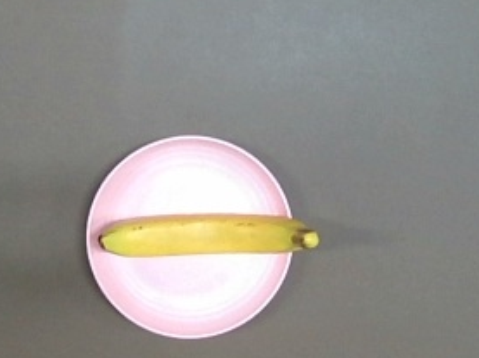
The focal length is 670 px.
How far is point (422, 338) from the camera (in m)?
0.669
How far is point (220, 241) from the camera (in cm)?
60.1
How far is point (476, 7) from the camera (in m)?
0.634
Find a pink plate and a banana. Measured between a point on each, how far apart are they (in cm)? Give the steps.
Pink plate: at (187, 296), depth ≈ 65.5 cm
Banana: at (159, 234), depth ≈ 59.9 cm
Gap in the image plane ≈ 7.0 cm
Depth gap = 65.5 − 59.9 = 5.6 cm
Straight-line distance = √(gap in the image plane² + depth gap²) = √(7.0² + 5.6²) = 9.0 cm
